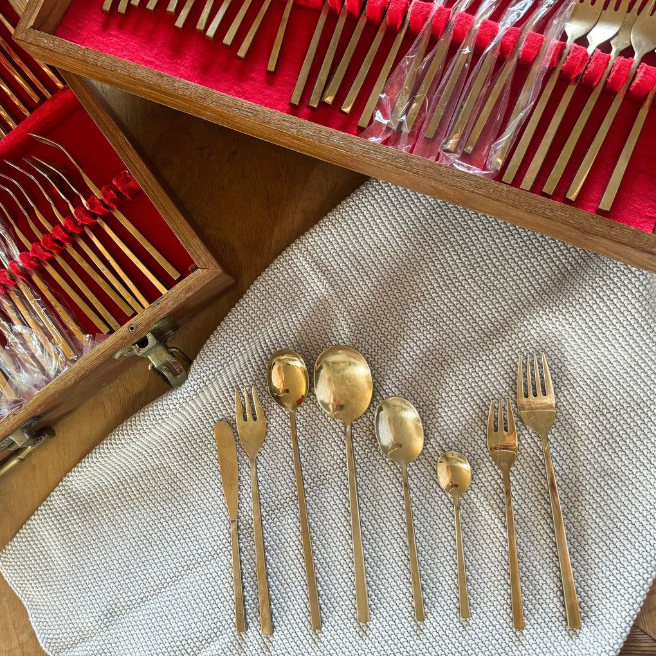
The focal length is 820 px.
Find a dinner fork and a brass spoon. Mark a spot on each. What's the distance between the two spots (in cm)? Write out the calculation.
Dinner fork: at (543, 424), depth: about 55.4 cm
Brass spoon: at (292, 399), depth: about 59.0 cm
Gap in the image plane: about 16.7 cm
Depth gap = 59.0 - 55.4 = 3.6 cm
Total distance = sqrt(gap in the image plane^2 + depth gap^2) = sqrt(16.7^2 + 3.6^2) = 17.1 cm
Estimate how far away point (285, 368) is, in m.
0.59
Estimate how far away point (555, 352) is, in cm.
56.5
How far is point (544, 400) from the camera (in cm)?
55.3
